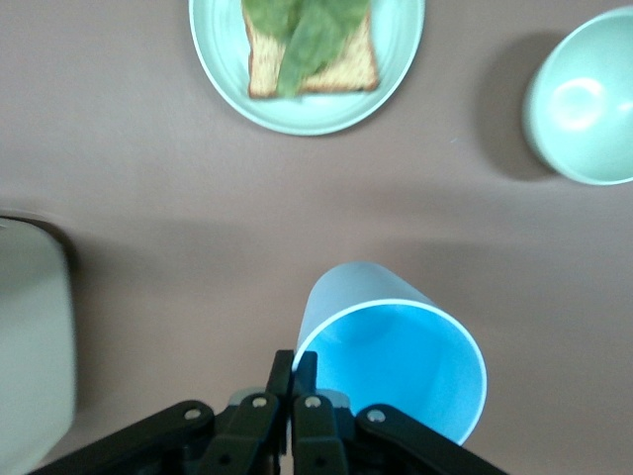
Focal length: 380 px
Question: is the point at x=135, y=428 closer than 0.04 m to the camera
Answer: No.

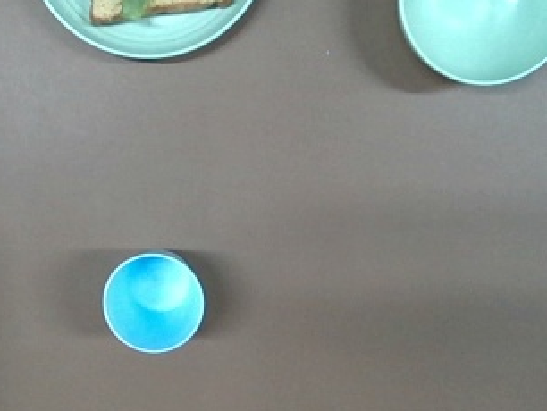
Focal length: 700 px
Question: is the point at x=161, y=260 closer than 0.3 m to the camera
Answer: No.

